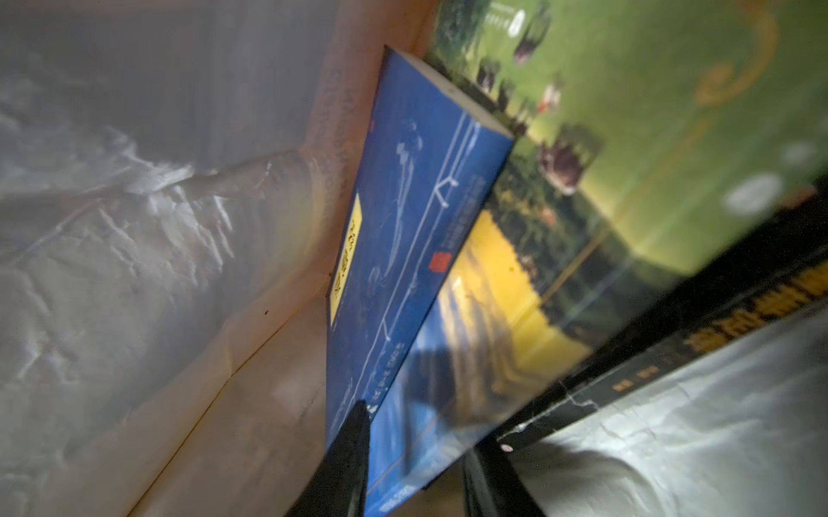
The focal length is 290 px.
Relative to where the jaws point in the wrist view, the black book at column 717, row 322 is 3 centimetres up.
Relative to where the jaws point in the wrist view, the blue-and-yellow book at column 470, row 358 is 4 centimetres up.
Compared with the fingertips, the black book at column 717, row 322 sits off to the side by 10 centimetres right.
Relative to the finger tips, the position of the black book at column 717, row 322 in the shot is higher.
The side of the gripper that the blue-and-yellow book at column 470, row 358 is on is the right.
